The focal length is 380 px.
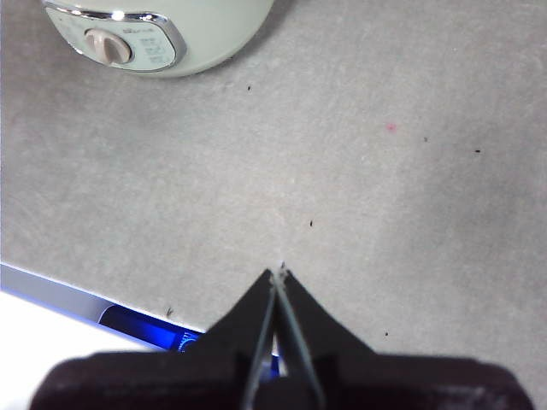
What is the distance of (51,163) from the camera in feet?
1.36

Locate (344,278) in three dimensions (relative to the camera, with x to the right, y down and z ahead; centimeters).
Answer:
(6.2, 7.3, 37.5)

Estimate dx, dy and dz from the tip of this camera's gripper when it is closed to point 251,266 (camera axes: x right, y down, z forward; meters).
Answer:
(-0.028, 0.036, 0.249)

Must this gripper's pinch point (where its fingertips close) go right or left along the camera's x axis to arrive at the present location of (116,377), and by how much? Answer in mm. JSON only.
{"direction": "left", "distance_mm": 22}

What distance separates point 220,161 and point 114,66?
5.31 inches

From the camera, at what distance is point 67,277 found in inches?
15.21

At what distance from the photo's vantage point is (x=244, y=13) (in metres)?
0.37

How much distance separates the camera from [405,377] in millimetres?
55

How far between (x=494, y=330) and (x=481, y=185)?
0.14 meters

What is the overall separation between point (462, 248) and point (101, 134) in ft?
1.29

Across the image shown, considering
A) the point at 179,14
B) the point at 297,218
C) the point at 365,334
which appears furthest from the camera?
the point at 297,218

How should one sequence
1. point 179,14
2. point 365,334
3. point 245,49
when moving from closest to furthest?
point 179,14 → point 365,334 → point 245,49

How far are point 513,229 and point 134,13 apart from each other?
0.40 m

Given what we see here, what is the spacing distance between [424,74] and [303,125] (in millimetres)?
142

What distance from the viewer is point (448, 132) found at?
40.4 cm

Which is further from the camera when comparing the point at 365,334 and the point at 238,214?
the point at 238,214

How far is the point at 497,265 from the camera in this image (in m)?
0.37

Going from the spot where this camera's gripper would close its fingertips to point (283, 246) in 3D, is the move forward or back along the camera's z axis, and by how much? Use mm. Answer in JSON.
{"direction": "forward", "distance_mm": 252}

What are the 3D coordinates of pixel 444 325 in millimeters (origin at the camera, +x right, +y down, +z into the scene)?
(153, 114, 361)

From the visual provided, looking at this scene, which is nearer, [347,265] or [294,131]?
[347,265]

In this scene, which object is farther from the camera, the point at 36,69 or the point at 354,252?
the point at 36,69

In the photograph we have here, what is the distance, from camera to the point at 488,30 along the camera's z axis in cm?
42.8

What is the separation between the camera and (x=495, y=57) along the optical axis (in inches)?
16.57

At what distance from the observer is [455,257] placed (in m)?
0.38

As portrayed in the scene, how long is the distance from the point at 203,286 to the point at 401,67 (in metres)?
0.31

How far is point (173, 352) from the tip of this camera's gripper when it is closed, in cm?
7.7

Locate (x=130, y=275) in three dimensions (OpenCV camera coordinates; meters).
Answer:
(-0.149, 0.071, 0.385)
